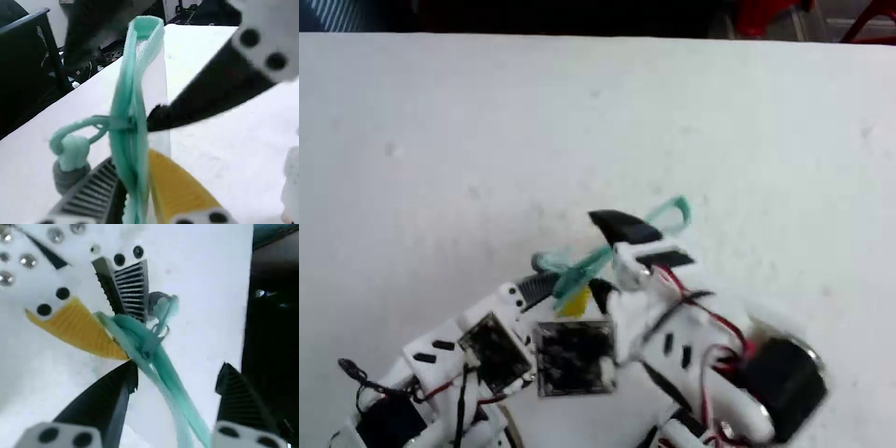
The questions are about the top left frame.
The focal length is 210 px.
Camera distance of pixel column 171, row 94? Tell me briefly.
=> Pixel column 171, row 94 sits 451 millimetres from the camera.
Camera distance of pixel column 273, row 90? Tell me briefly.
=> Pixel column 273, row 90 sits 390 millimetres from the camera.
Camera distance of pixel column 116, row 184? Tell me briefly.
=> Pixel column 116, row 184 sits 103 millimetres from the camera.
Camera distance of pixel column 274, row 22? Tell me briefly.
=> Pixel column 274, row 22 sits 70 millimetres from the camera.
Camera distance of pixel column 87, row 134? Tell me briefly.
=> Pixel column 87, row 134 sits 415 millimetres from the camera.
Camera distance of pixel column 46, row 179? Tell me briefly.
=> Pixel column 46, row 179 sits 354 millimetres from the camera.
